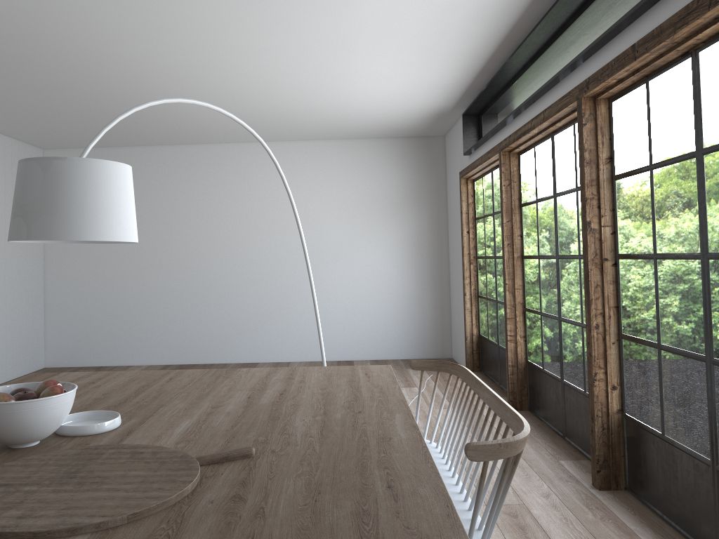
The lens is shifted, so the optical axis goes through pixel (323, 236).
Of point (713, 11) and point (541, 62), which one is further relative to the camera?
point (541, 62)

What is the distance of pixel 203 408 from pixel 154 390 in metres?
0.45

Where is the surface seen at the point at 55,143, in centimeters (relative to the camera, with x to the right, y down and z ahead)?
(-336, -116, 777)

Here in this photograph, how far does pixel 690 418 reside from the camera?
2.73 meters

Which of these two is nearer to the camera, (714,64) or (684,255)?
(714,64)

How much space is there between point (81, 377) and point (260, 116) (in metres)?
4.08

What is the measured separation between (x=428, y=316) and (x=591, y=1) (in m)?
4.93

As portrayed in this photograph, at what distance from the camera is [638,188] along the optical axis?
3147 millimetres

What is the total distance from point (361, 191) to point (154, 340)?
329 cm

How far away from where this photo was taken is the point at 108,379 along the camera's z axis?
3008 millimetres

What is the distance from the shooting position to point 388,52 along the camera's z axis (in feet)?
15.3

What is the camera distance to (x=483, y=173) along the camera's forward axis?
6.51 metres

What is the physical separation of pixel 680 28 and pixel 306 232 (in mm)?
5821

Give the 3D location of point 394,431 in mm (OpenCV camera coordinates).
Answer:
(226, 620, 1972)

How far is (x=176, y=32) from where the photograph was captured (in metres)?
4.15

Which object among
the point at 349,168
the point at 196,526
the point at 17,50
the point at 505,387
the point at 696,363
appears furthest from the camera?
the point at 349,168

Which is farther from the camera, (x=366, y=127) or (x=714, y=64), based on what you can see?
(x=366, y=127)

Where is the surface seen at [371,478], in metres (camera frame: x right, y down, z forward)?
(0.12, 0.61, 1.55)

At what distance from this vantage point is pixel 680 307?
278cm

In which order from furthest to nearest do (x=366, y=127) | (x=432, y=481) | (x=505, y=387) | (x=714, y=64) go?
(x=366, y=127) > (x=505, y=387) > (x=714, y=64) > (x=432, y=481)

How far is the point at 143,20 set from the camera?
3.92m

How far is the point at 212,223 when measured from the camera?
8034mm

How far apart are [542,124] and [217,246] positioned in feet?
16.0
